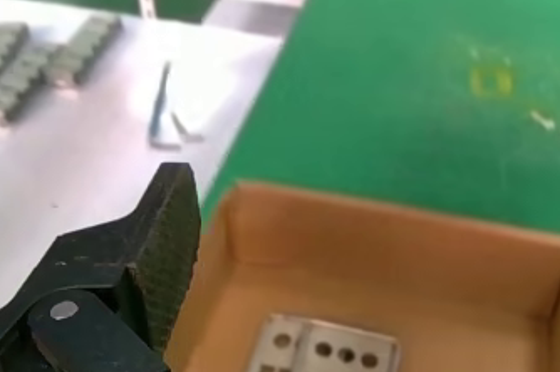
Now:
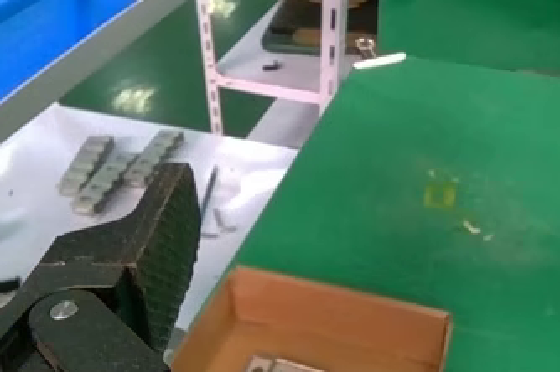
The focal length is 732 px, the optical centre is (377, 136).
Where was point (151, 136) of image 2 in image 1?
[78, 22]
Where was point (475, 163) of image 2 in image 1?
[528, 39]
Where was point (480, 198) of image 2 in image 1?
[546, 83]
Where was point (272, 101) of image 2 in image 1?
out of view
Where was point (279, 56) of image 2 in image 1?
out of view
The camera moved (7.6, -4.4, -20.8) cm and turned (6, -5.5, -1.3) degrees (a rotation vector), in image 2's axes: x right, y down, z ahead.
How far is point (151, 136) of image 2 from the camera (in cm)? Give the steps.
Match in image 1: (78, 22)
Lens distortion: small
With the camera's turn undone = (78, 22) rotated by (-6, 5.5, 1.3) degrees = (162, 96)
Disparity in y = 96 - 136 = -40 px
Pixels from centre = 96 - 136 = -40 px
Depth = (focal length * move down - pixels from centre * move ahead) / disparity = (732 * (-4.4) - (-40) * (-20.8)) / (-40) = (-3220.8 - 832) / (-40) = -4052.8 / (-40) = 101.3 cm
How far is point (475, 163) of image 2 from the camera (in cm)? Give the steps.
Match in image 1: (528, 39)
Lens distortion: small
With the camera's turn undone = (528, 39) rotated by (-6, 5.5, 1.3) degrees = (603, 119)
Disparity in x = 603 - 475 = 128 px
Pixels from centre = 603 - 377 = 226 px
Depth = (focal length * move right - pixels from centre * move ahead) / disparity = (732 * 7.6 - 226 * (-20.8)) / 128 = (5563.2 - (-4700.8)) / 128 = 10264 / 128 = 80.2 cm
